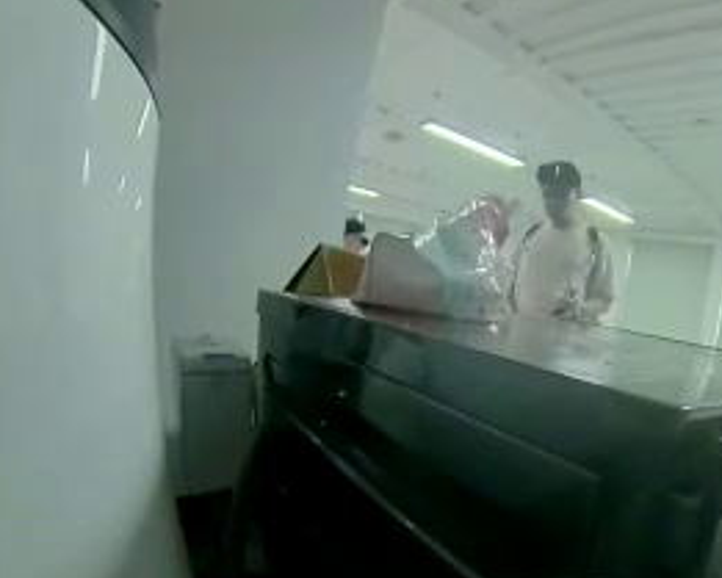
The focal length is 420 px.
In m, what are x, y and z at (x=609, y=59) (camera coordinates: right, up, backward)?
(1.539, 1.688, -2.444)

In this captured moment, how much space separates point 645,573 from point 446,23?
116.32 inches

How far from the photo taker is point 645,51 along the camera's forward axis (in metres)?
2.188

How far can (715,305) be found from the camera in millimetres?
3827

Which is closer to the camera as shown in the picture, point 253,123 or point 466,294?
point 466,294

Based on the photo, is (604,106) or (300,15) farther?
(604,106)

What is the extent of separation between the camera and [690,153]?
322.8 centimetres

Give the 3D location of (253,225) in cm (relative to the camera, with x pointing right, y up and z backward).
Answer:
(-37.9, 22.3, -158.1)

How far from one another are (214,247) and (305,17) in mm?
867

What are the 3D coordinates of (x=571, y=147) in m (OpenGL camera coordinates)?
(2.061, 1.574, -3.993)

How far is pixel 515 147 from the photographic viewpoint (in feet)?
14.325

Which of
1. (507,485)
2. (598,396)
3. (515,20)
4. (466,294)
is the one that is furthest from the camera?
(515,20)

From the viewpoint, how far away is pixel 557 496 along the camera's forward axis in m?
0.136

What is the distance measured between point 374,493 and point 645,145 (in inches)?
175.07

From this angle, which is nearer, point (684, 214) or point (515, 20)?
point (515, 20)

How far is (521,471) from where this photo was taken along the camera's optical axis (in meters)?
0.155

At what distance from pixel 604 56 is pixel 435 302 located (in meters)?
2.984

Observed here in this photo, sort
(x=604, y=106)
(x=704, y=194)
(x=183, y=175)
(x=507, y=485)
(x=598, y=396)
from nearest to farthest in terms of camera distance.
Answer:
1. (x=598, y=396)
2. (x=507, y=485)
3. (x=183, y=175)
4. (x=604, y=106)
5. (x=704, y=194)

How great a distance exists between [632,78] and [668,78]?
0.879ft

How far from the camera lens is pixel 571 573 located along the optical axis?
0.406 feet

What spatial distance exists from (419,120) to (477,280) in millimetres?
4210

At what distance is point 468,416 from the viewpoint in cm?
18.9

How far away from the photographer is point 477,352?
0.618 ft
